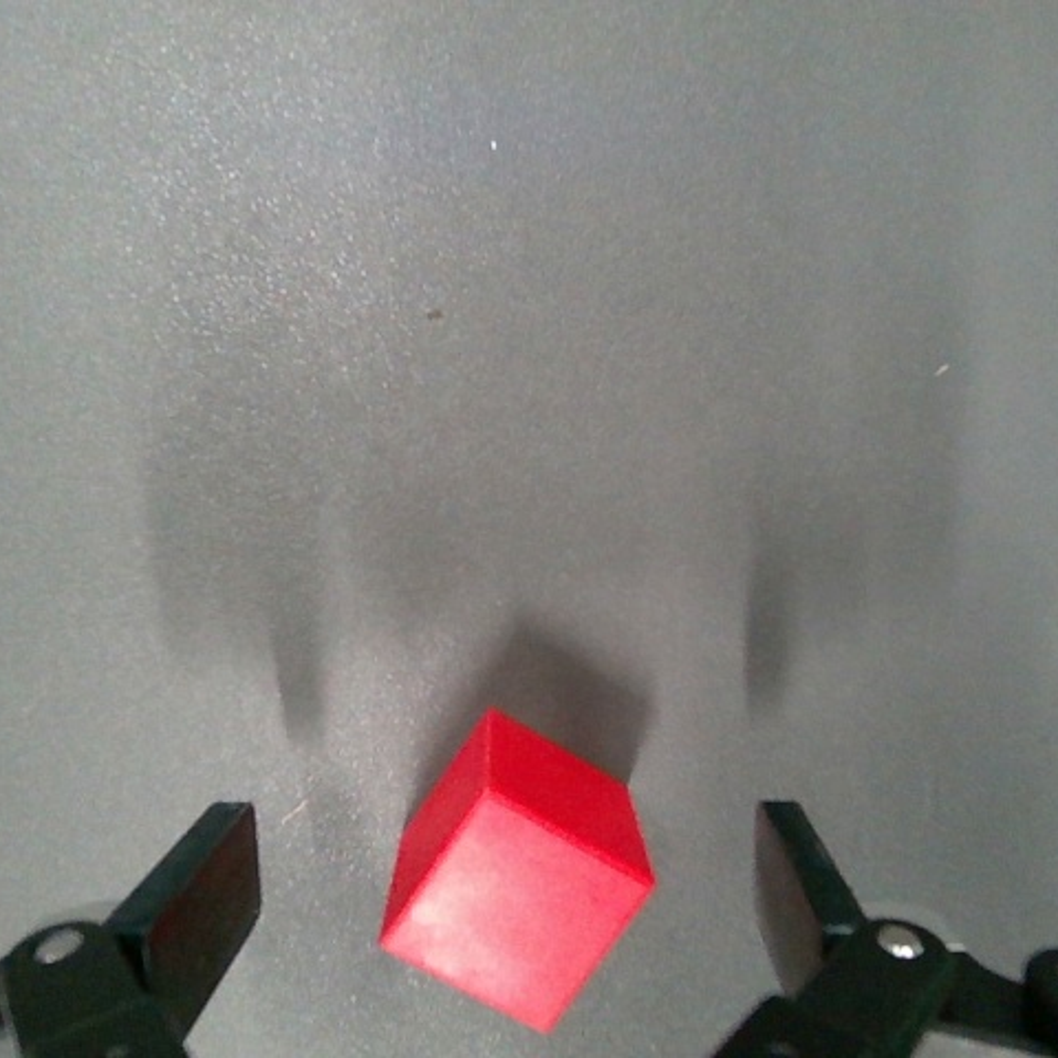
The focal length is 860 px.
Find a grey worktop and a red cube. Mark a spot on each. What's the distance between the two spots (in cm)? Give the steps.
Grey worktop: pixel (541, 331), depth ≈ 16.5 cm
Red cube: pixel (521, 900), depth ≈ 13.7 cm
Difference in the image plane ≈ 9.8 cm
Depth difference = 16.5 − 13.7 = 2.8 cm
Total distance = √(difference in the image plane² + depth difference²) = √(9.8² + 2.8²) = 10.2 cm
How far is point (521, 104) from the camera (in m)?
0.160
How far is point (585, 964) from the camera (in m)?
0.139
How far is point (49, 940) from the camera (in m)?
0.105
